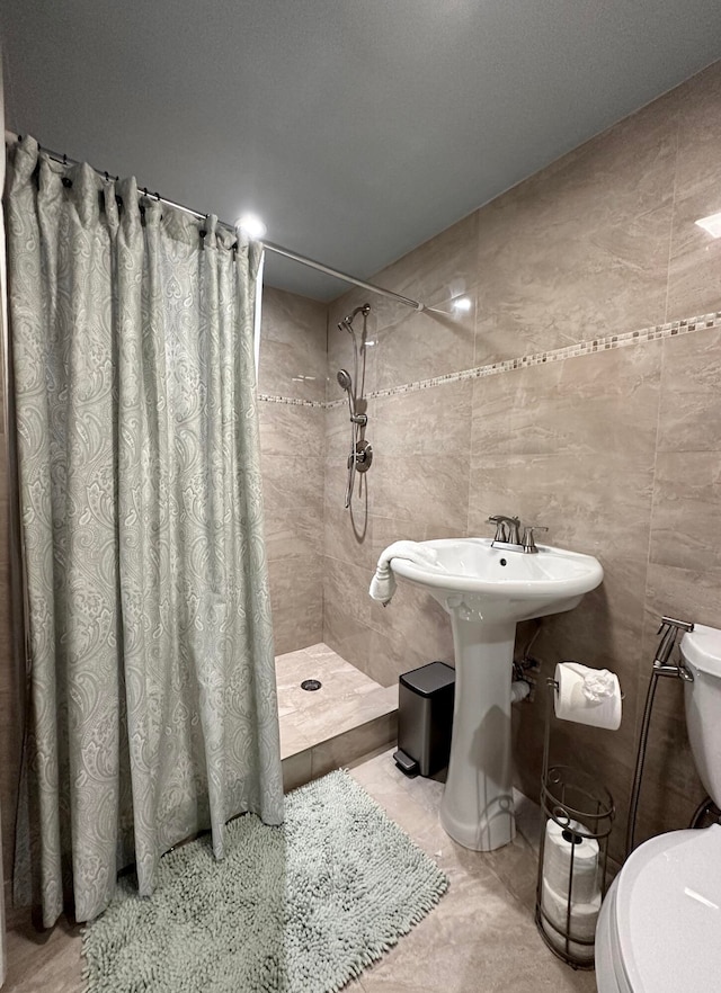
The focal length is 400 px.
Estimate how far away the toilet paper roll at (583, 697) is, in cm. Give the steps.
Opposite edges: (586, 666), (586, 726)
Actual size ~ 14.5 cm
Size in pixels = 726 - 666 = 60 px
Depth = focal length * actual size / size in pixels = 400 * 14.5 / 60 = 96.7 cm
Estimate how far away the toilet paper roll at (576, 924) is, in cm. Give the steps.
Opposite edges: (544, 878), (590, 960)
Actual size ~ 23.4 cm
Size in pixels = sqrt((590 - 544)**2 + (960 - 878)**2) = 94 px
Depth = focal length * actual size / size in pixels = 400 * 23.4 / 94 = 99.6 cm
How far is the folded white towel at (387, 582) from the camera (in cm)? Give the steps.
Opposite edges: (369, 595), (435, 549)
Actual size ~ 24.3 cm
Size in pixels = sqrt((435 - 369)**2 + (595 - 549)**2) = 80 px
Depth = focal length * actual size / size in pixels = 400 * 24.3 / 80 = 121.5 cm
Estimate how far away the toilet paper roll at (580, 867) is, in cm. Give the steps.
Opposite edges: (575, 822), (575, 903)
Actual size ~ 20.2 cm
Size in pixels = 903 - 822 = 81 px
Depth = focal length * actual size / size in pixels = 400 * 20.2 / 81 = 99.8 cm
